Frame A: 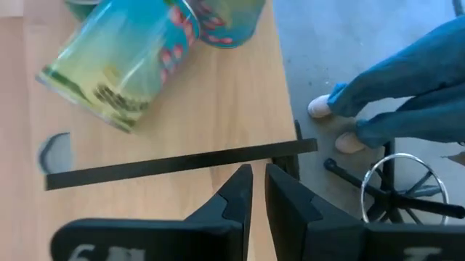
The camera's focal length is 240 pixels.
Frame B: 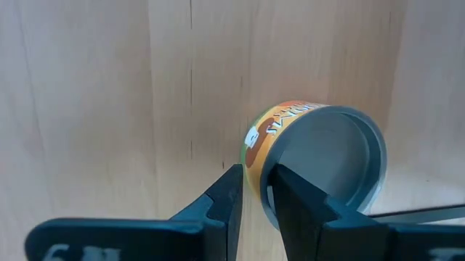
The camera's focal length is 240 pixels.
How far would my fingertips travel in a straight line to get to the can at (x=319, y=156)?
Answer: The can at (x=319, y=156) is located 3.8 cm from the end effector's fingertips.
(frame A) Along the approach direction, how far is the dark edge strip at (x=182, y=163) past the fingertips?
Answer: Along the gripper's pointing direction, the dark edge strip at (x=182, y=163) lies ahead of the fingertips by 5.8 cm.
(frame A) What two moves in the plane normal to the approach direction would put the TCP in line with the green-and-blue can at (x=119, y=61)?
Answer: Centering the claw on the green-and-blue can at (x=119, y=61) means moving it 8.3 cm to the left and 4.7 cm up.
